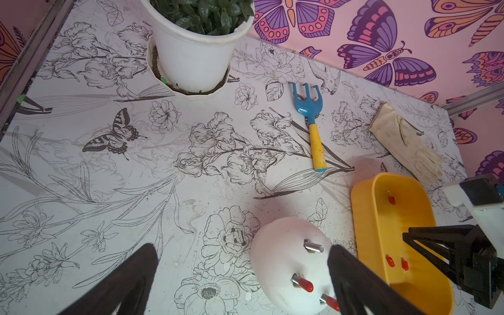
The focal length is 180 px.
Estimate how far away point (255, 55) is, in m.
0.44
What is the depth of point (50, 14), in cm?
36.5
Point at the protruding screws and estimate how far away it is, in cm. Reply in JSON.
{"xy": [313, 246], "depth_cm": 21.9}
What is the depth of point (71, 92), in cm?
29.4
